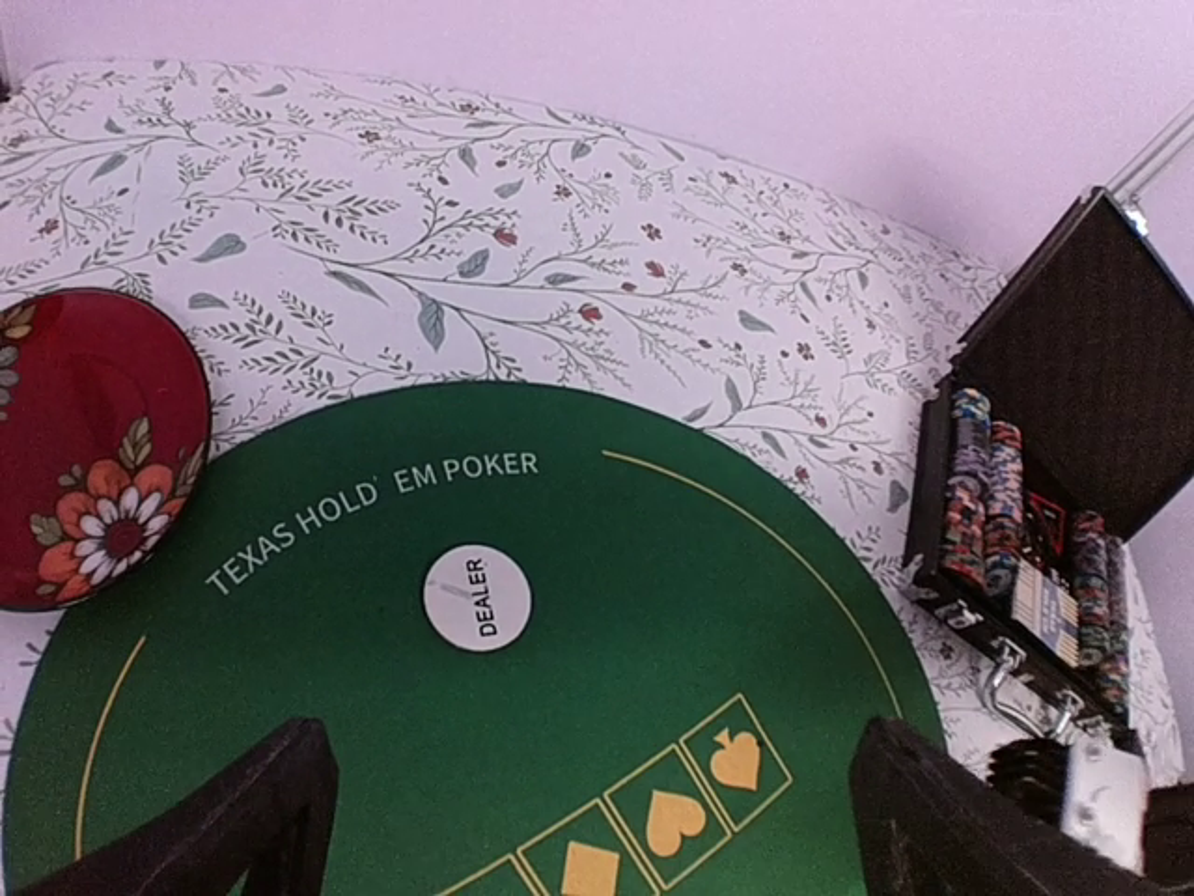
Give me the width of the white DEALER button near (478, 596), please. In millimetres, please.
I'd estimate 47mm.
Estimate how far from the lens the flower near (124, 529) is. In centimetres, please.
About 21.1cm from the camera.
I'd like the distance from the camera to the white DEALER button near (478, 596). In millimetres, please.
The camera is 264mm from the white DEALER button near (478, 596).
